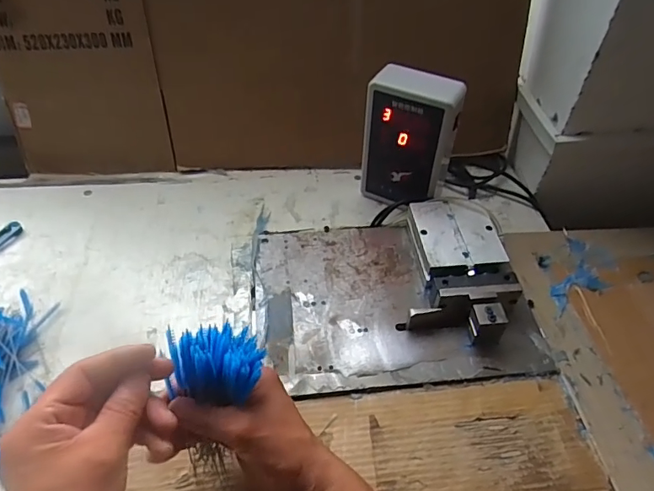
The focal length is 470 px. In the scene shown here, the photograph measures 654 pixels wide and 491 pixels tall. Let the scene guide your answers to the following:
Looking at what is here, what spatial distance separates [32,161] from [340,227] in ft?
1.60

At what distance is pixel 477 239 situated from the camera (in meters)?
0.56

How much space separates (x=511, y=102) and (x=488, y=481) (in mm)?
537

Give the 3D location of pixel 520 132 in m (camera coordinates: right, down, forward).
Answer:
(0.307, -0.178, 0.734)

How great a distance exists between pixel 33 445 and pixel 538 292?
1.710ft

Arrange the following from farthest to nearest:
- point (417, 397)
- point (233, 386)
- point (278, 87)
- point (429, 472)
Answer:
point (278, 87) → point (417, 397) → point (429, 472) → point (233, 386)

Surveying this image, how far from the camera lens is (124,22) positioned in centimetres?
63.8

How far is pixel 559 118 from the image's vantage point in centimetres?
62.1

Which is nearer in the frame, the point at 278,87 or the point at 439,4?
the point at 439,4

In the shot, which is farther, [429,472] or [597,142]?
[597,142]

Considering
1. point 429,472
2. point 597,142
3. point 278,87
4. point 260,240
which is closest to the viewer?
point 429,472

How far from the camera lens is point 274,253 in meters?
0.60

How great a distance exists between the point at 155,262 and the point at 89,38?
327mm

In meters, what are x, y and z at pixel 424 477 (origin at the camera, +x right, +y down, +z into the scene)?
(0.088, 0.210, 0.421)

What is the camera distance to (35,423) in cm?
28.5

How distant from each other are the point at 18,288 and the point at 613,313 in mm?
711

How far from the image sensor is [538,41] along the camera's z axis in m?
0.66

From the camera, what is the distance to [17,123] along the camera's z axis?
70.6cm

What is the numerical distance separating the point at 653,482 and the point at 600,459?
45mm

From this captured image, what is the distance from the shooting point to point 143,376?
332mm

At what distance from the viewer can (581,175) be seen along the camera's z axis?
1.19 meters

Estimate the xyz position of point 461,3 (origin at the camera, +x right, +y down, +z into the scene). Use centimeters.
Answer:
(18.0, -32.1, 61.9)

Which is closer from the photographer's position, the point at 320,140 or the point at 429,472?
the point at 429,472
